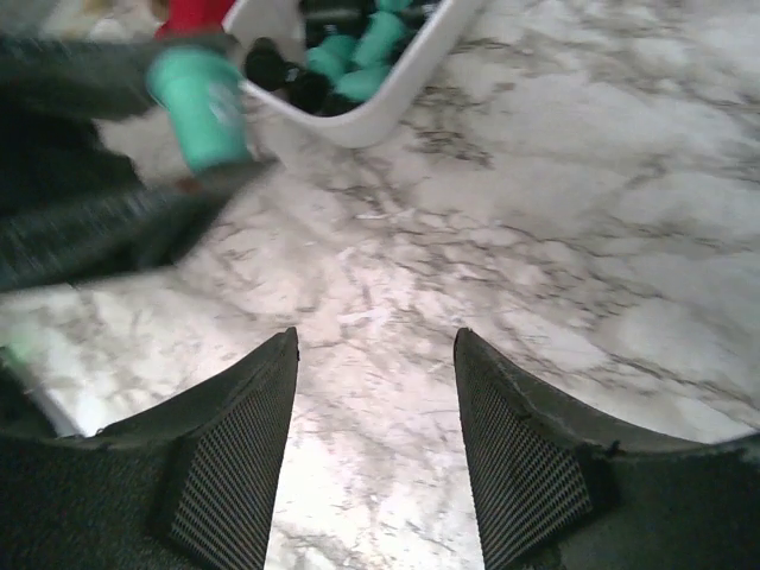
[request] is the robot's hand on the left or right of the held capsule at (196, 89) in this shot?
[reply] right
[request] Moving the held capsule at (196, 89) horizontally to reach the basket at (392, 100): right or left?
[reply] right
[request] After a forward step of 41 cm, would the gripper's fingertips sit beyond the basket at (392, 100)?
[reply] yes
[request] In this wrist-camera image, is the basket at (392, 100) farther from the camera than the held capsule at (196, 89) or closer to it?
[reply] farther
